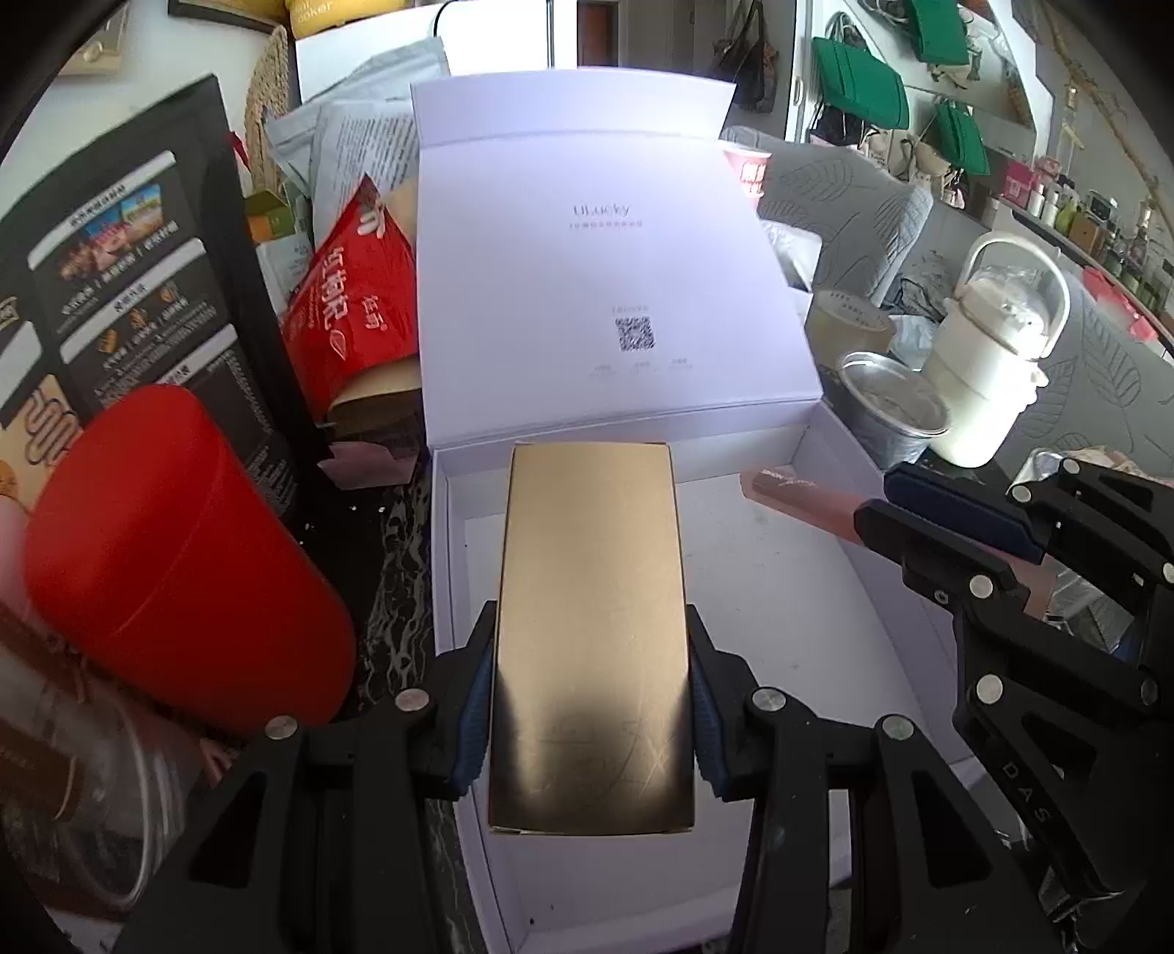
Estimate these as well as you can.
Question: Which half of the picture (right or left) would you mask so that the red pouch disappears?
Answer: left

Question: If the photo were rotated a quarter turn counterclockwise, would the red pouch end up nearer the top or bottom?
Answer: bottom

